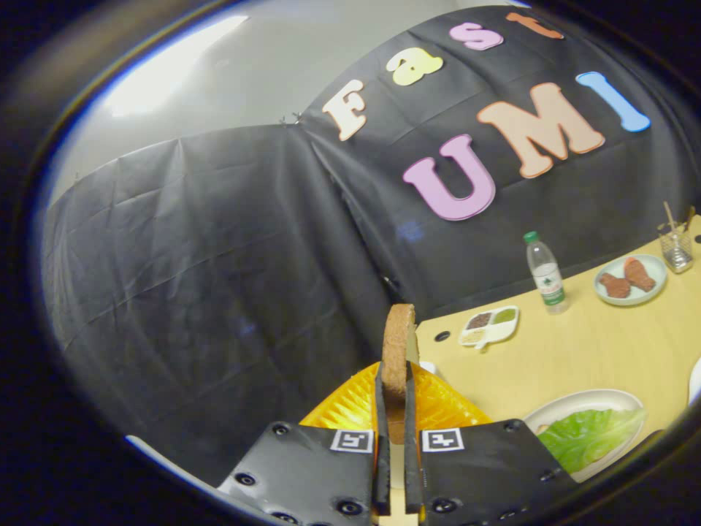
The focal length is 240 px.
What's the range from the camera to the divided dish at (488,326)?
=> approx. 56.4 cm
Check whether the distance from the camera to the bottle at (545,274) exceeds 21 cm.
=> yep
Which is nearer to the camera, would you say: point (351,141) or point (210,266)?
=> point (210,266)
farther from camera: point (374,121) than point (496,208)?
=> yep
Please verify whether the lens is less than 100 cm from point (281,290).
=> yep
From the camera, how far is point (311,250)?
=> approx. 97.7 cm
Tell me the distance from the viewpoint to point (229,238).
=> approx. 78.9 cm
